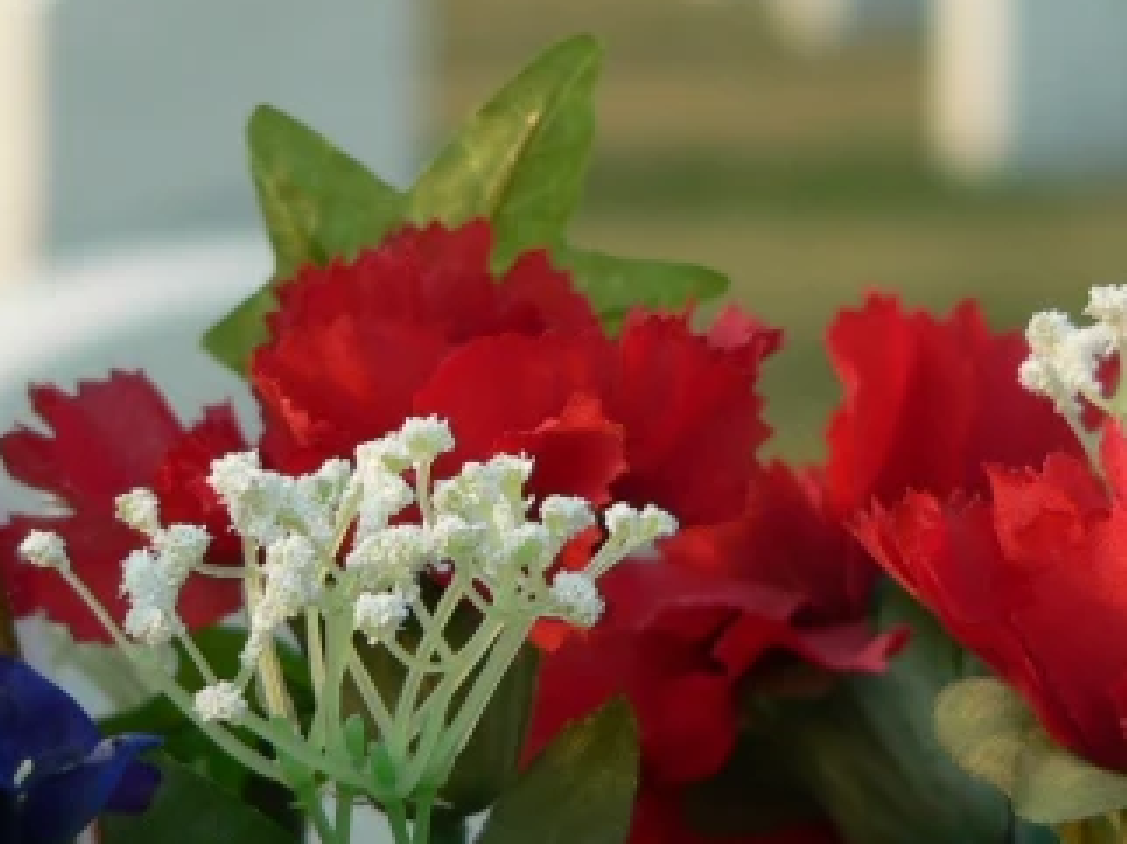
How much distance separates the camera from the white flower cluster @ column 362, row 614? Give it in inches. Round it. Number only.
21
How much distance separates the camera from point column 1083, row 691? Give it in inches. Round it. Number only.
22
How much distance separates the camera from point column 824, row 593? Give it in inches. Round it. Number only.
24
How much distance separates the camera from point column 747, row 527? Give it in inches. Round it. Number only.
24
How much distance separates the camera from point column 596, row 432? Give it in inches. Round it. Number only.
22
